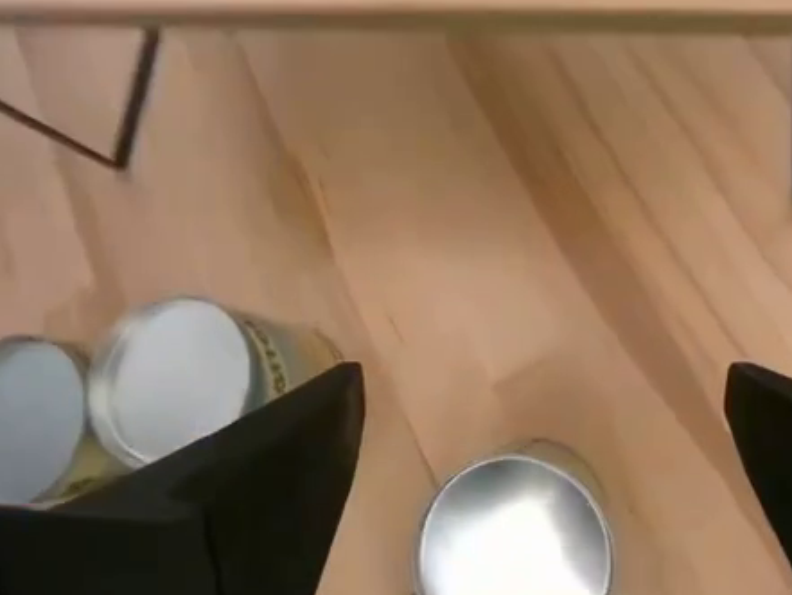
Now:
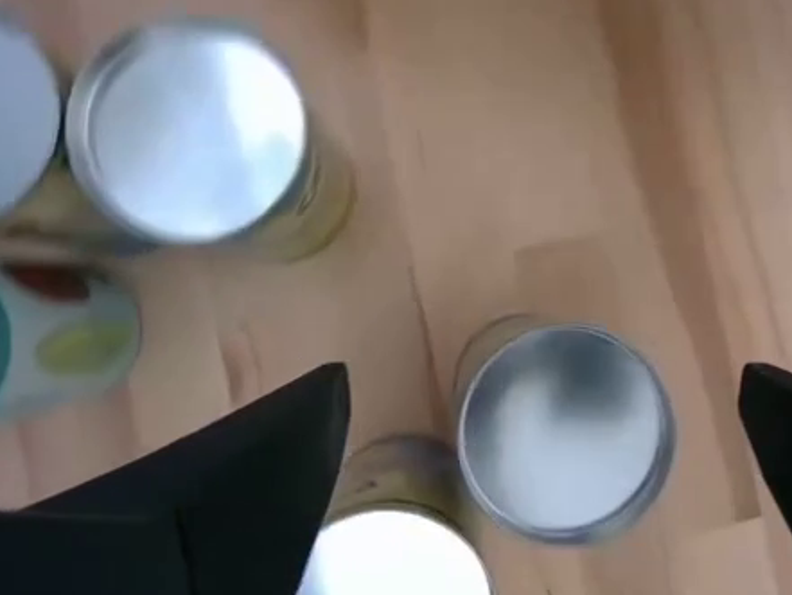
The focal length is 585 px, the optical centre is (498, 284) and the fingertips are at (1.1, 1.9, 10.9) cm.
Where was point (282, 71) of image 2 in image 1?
[222, 313]
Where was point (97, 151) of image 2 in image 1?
[119, 419]
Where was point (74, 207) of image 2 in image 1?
[112, 464]
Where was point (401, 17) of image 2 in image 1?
[355, 219]
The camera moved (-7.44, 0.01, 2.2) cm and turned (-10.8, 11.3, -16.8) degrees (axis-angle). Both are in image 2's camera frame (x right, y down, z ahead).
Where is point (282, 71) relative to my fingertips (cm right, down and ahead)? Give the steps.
Match in image 1: (222, 313)
Lens distortion: small
Without the rotation = (222, 313) rotated by (10.8, -11.3, 16.8) degrees = (78, 87)
Shift in x = 78 - 282 = -204 px
Pixels from centre = 78 - 498 = -420 px
Depth = (focal length · move right - pixels from centre · move ahead) / shift = (585 · (-7.44) - (-420) · 2.2) / (-204) = (-4352.4 - (-924)) / (-204) = -3428.4 / (-204) = 16.8 cm
Right of the camera = (x - centre x) · depth / focal length = (282 - 498) · 16.8 / 585 = -6.2 cm
Down from the camera = (y - centre y) · depth / focal length = (71 - 284) · 16.8 / 585 = -6.1 cm
Offset = (right, down, depth) - fingertips = (-6.2, -6.1, 16.8) - (1.1, 1.9, 10.9) = (-7.3, -8.0, 5.9) cm
Is that point where the fingertips would close? no
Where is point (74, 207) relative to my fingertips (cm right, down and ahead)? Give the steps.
Match in image 1: (112, 464)
Lens distortion: small
Without the rotation = (112, 464) rotated by (10.8, -11.3, 16.8) degrees = (-94, 217)
Shift in x = -94 - 74 = -168 px
Pixels from centre = -94 - 498 = -592 px
Depth = (focal length · move right - pixels from centre · move ahead) / shift = (585 · (-7.44) - (-592) · 2.2) / (-168) = (-4352.4 - (-1302.4)) / (-168) = -3050 / (-168) = 18.2 cm
Right of the camera ≈ -13.4 cm
Down from the camera ≈ -2.4 cm
Offset = (right, down, depth) - fingertips = (-13.4, -2.4, 18.2) - (1.1, 1.9, 10.9) = (-14.5, -4.3, 7.3) cm
Is that point where the fingertips would close? no
